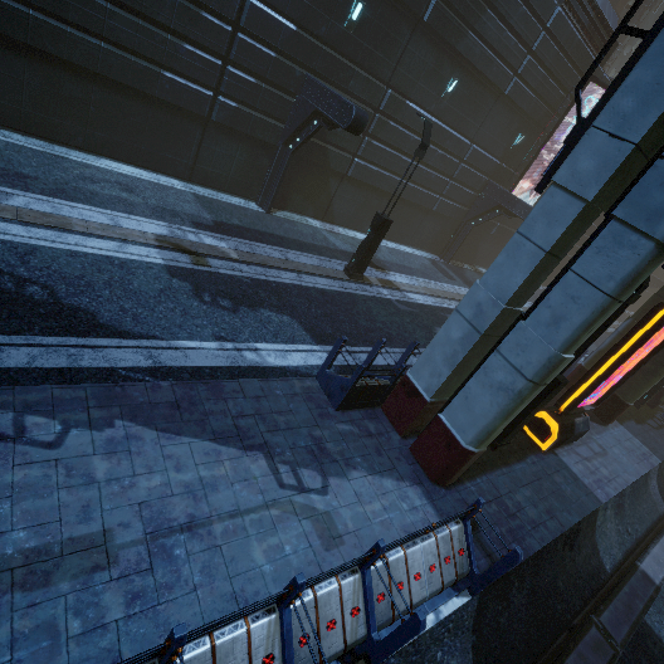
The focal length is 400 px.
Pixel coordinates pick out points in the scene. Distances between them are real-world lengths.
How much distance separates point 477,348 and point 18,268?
8.64 m

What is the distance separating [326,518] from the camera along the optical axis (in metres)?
6.36

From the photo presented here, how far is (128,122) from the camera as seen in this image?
12842mm

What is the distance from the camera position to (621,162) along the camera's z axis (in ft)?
18.5

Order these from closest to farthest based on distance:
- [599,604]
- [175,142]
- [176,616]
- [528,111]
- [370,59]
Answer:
[176,616] → [599,604] → [175,142] → [370,59] → [528,111]

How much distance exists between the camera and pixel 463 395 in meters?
7.49

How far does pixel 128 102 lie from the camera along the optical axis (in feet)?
41.0

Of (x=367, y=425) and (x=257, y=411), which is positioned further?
(x=367, y=425)

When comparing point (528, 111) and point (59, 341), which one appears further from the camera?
point (528, 111)

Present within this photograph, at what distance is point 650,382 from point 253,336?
45.9ft

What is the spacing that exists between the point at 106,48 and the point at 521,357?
13.2 m

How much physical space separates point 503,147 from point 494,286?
1725 centimetres

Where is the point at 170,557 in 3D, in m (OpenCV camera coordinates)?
(-1.95, 2.74, 5.00)

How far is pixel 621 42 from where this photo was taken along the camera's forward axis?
110 feet

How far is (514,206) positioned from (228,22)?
1512 cm

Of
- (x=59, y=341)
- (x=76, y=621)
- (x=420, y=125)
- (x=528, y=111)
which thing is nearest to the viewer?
(x=76, y=621)

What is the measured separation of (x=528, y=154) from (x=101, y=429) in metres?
24.2

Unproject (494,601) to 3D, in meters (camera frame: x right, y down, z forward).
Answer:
(2.93, 4.83, 7.04)

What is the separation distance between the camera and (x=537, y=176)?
23.5 m

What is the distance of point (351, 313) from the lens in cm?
1246

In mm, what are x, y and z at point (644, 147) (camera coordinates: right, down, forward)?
(4584, -2697, 5652)

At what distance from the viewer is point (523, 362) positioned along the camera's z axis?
21.7ft

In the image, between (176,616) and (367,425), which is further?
(367,425)
